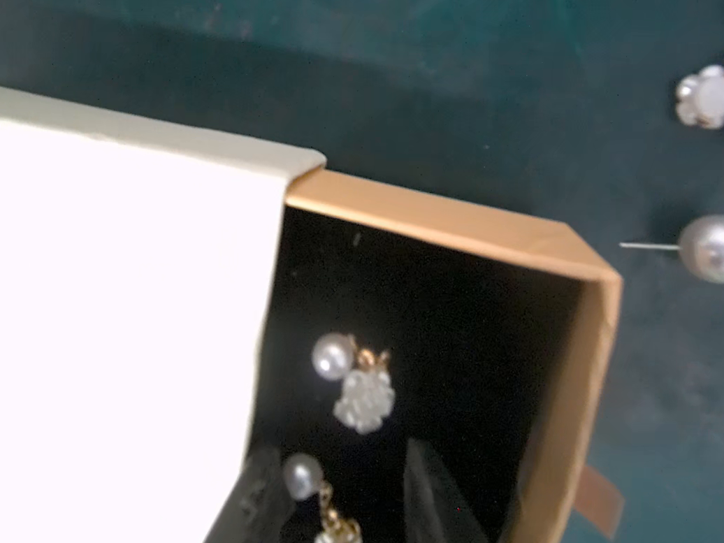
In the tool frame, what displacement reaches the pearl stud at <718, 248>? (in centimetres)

It's 9.3 centimetres to the right, 3.1 centimetres up and 3.4 centimetres forward.

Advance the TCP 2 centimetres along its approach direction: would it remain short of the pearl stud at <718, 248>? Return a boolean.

true

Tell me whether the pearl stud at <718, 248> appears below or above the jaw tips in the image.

In the image, the pearl stud at <718, 248> is above the jaw tips.

